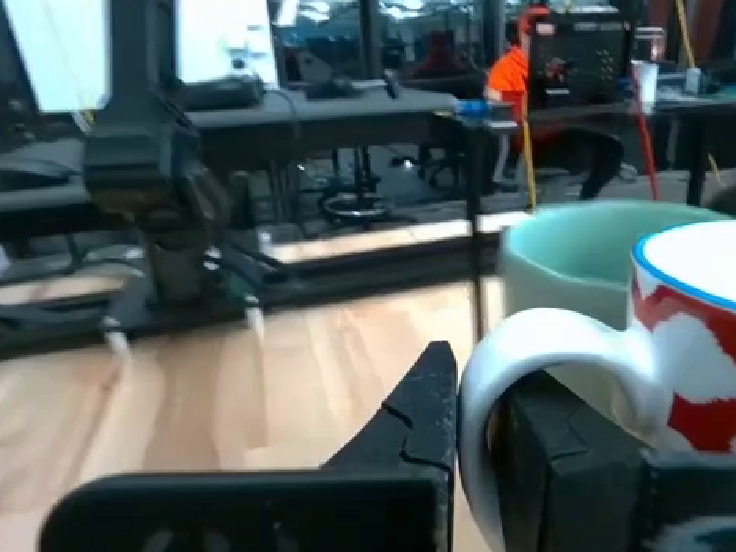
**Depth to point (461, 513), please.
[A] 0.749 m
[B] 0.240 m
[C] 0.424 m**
B

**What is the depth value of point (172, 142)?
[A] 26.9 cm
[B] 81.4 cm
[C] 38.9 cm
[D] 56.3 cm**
C

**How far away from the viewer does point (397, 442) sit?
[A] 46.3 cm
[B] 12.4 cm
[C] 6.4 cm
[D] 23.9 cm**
C

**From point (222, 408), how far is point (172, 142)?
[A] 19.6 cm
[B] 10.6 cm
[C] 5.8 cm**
A

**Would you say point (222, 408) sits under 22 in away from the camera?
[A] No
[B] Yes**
B

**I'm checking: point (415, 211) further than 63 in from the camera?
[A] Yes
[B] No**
A

